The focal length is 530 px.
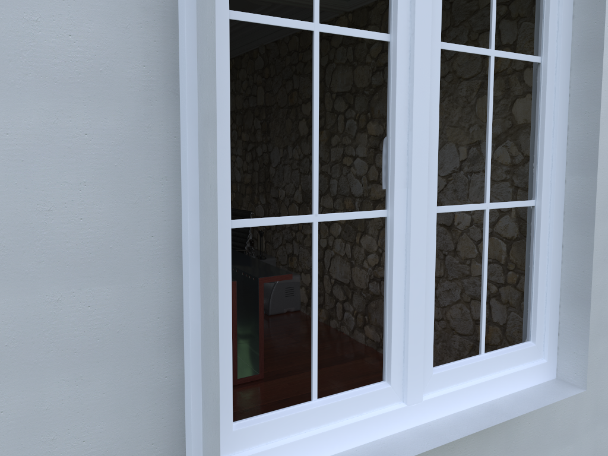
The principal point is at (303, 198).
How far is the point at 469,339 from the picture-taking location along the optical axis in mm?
3422

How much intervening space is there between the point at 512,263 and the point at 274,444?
2.11 m

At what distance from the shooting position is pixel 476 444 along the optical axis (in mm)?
2128

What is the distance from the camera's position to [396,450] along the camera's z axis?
1613 mm

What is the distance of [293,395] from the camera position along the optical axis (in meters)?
3.48

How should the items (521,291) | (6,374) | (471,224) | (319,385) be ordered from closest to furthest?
1. (6,374)
2. (521,291)
3. (471,224)
4. (319,385)

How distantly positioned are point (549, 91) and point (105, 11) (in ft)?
5.22

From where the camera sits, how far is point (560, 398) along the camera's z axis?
1963 millimetres

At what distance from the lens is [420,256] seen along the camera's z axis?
171 centimetres

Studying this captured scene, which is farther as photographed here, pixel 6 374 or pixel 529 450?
pixel 529 450

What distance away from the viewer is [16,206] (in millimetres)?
1233

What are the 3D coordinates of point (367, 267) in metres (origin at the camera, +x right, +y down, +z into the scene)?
(0.52, 0.57, 4.34)

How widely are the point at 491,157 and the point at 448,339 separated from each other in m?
1.28

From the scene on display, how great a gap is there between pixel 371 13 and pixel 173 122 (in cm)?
313

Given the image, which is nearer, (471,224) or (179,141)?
(179,141)

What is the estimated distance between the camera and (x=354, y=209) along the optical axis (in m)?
4.47

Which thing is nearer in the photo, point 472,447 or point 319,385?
point 472,447

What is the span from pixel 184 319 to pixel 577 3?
1829mm

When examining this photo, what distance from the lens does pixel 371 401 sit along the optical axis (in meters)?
1.67

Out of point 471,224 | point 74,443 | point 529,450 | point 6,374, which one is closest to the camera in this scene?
point 6,374

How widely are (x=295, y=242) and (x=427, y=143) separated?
147 inches

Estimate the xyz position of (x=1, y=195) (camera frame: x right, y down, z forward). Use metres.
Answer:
(-0.70, -0.01, 1.22)

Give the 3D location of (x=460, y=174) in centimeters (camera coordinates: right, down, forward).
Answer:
(102, -15, 342)
